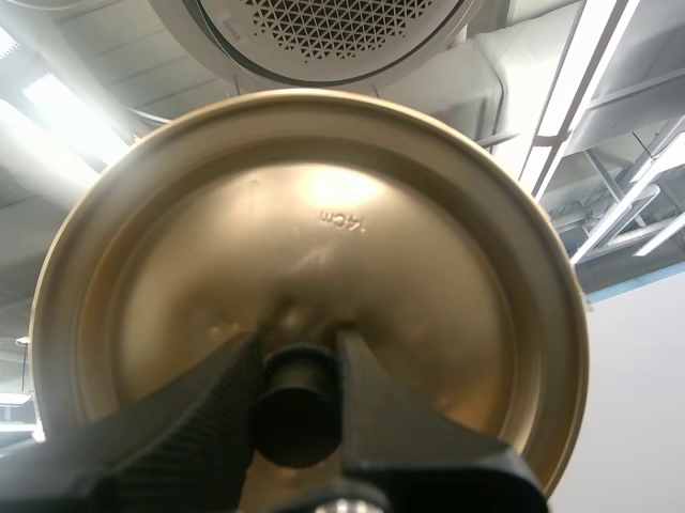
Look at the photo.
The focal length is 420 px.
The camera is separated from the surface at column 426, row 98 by 184cm.
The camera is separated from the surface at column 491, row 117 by 194cm.
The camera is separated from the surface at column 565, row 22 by 179cm.
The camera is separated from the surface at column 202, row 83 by 207cm.
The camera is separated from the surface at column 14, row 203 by 207cm.
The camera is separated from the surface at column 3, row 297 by 257cm.
